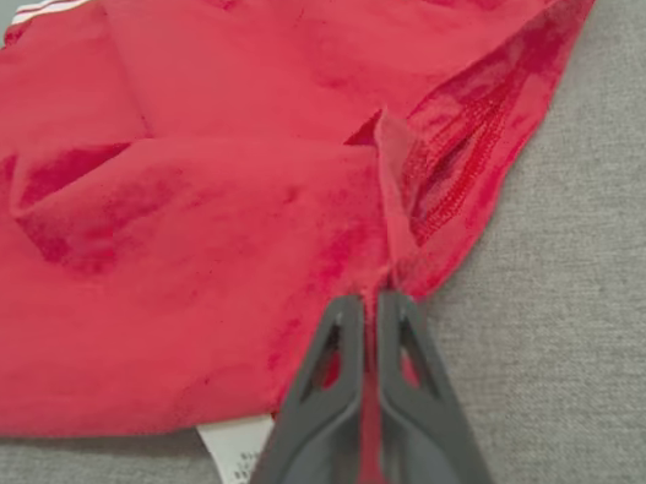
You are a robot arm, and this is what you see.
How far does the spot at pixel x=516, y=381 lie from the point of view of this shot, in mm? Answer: 148 millimetres.
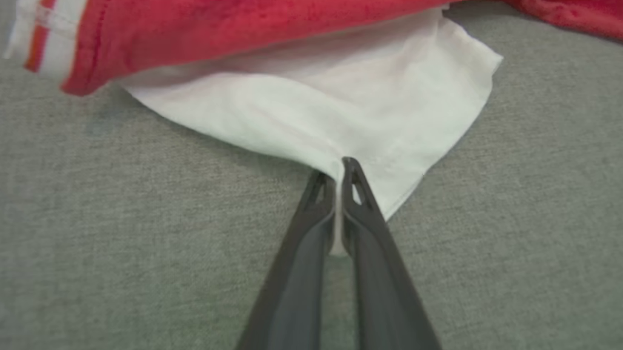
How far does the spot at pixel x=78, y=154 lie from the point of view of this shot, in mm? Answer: 108 millimetres.
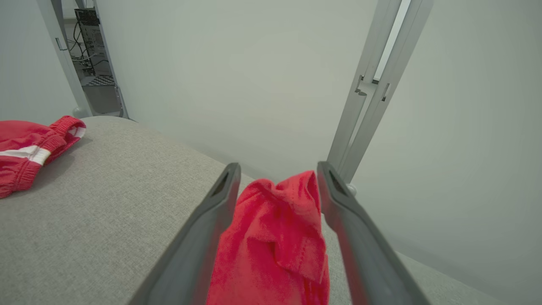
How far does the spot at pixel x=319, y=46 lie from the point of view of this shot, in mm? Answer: 428 millimetres.
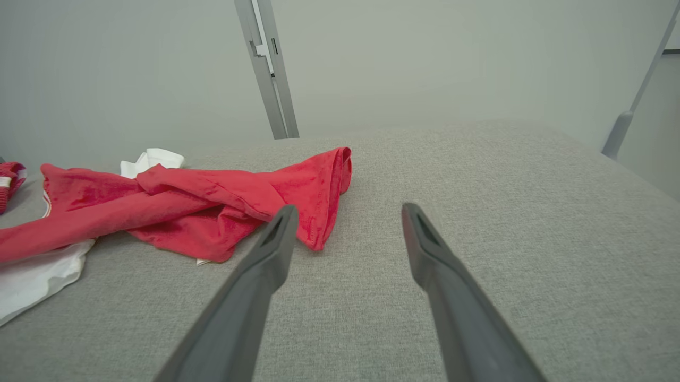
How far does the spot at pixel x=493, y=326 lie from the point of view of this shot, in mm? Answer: 60 millimetres.
